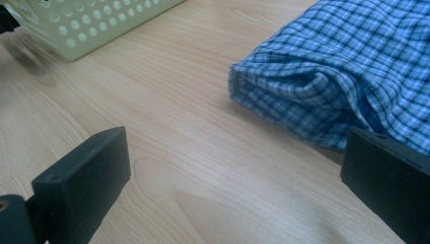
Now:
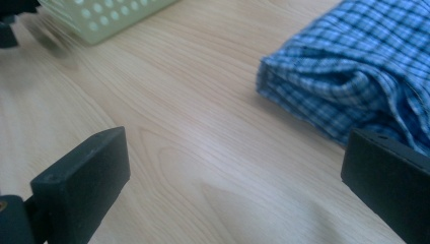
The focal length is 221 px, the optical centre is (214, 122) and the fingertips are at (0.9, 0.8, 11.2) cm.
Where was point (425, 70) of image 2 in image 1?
[384, 70]
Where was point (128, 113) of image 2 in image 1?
[104, 126]
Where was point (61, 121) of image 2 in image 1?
[35, 138]
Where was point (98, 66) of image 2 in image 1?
[76, 81]
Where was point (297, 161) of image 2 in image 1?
[270, 163]
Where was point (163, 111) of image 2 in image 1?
[140, 122]
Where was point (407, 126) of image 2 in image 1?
[368, 122]
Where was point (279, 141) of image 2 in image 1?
[252, 145]
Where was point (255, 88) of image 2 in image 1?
[229, 95]
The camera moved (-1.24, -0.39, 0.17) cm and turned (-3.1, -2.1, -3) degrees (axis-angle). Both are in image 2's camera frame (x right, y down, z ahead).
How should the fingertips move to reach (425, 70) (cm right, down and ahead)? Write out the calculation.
In image 1: (384, 70)
Lens distortion: small
Corrected for the turn = (384, 70) rotated by (3.1, 2.1, 3) degrees = (403, 65)
Disparity in x = 403 − 425 = -22 px
Pixels from centre = 403 − 214 = 189 px
Depth = (focal length × move right − pixels from centre × move ahead) / disparity = (221 × (-1.24) − 189 × 0.17) / (-22) = (-274.04 − 32.13) / (-22) = -306.17 / (-22) = 13.9 cm
Right of the camera = (x − centre x) × depth / focal length = (425 − 214) × 13.9 / 221 = 13.3 cm
Down from the camera = (y − centre y) × depth / focal length = (70 − 122) × 13.9 / 221 = -3.3 cm
From the fingertips = (right, down, depth) − fingertips = (13.3, -3.3, 13.9) − (0.9, 0.8, 11.2) = (12.4, -4.1, 2.7) cm
Between the fingers? no
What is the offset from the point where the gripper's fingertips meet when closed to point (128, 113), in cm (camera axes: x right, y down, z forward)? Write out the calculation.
In image 1: (104, 126)
Lens distortion: small
Corrected for the turn = (104, 126) rotated by (3.1, 2.1, 3) degrees = (114, 109)
Disparity in x = 114 − 128 = -14 px
Pixels from centre = 114 − 214 = -100 px
Depth = (focal length × move right − pixels from centre × move ahead) / disparity = (221 × (-1.24) − (-100) × 0.17) / (-14) = (-274.04 − (-17)) / (-14) = -257.04 / (-14) = 18.4 cm
Right of the camera = (x − centre x) × depth / focal length = (128 − 214) × 18.4 / 221 = -7.2 cm
Down from the camera = (y − centre y) × depth / focal length = (113 − 122) × 18.4 / 221 = -0.7 cm
From the fingertips = (right, down, depth) − fingertips = (-7.2, -0.7, 18.4) − (0.9, 0.8, 11.2) = (-8.1, -1.5, 7.2) cm
Between the fingers? no
